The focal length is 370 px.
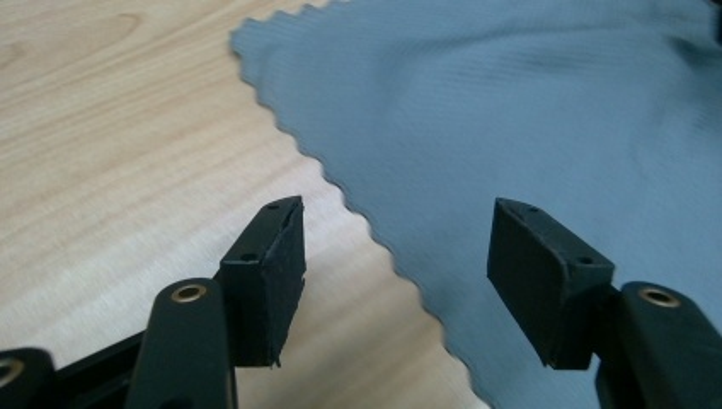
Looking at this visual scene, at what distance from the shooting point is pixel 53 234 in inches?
4.38

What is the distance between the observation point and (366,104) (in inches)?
5.81

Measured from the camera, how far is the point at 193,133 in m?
0.132

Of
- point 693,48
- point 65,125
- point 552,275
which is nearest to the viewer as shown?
point 552,275

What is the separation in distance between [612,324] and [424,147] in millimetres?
91

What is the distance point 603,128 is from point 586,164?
23 millimetres

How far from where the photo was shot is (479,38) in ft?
0.568

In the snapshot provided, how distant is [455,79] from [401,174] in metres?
0.056

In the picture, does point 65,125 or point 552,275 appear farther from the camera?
point 65,125

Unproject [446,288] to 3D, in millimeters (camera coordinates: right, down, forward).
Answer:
(28, 27, 119)

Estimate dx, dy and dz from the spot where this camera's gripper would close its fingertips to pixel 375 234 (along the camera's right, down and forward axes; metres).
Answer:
(-0.005, 0.002, 0.010)

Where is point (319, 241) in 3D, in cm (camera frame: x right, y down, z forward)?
(-1.4, 1.2, 12.1)

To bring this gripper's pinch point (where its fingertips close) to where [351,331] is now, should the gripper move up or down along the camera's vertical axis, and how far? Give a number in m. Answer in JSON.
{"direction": "down", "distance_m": 0.030}

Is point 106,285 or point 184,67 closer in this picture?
point 106,285

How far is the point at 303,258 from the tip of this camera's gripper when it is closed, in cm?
2.9

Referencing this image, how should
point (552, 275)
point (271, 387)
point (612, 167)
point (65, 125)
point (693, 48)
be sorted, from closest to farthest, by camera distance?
point (552, 275) → point (271, 387) → point (65, 125) → point (612, 167) → point (693, 48)

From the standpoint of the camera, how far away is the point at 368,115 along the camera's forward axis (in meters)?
0.145

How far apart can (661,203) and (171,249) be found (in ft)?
0.588

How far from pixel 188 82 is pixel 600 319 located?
14.9 cm

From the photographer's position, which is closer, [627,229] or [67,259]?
[67,259]

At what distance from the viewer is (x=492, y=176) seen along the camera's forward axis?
14.0cm

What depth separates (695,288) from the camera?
12.9 cm

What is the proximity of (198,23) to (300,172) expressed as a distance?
0.085 m

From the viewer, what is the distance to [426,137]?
0.144 meters

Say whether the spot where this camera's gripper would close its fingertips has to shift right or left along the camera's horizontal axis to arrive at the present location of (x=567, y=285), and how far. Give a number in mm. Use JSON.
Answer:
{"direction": "right", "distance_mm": 28}

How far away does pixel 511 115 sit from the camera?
0.505 feet

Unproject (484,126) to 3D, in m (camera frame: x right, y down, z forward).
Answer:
(0.050, -0.032, 0.150)
